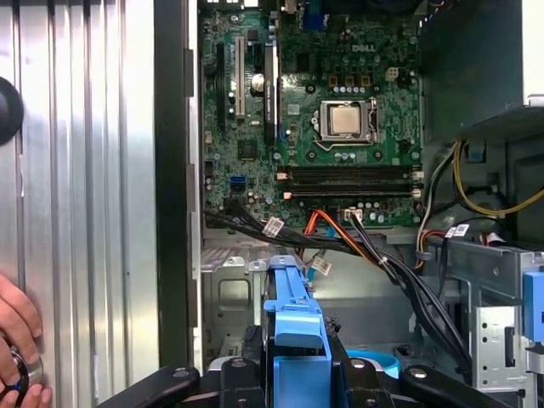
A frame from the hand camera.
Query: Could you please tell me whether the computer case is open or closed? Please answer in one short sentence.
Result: The computer case is open, with its inside showing.
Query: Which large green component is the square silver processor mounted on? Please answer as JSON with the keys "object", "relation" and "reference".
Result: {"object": "square silver processor", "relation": "on", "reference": "green motherboard"}
Query: Guess how far the point at (439,121) is from the lens.
Result: 35.4 centimeters
Query: how far is the point at (223,132) from the point at (359,160) in real life
Result: 15.6 centimeters
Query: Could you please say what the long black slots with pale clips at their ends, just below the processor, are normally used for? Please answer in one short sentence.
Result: They are normally used for holding a computer's memory modules.
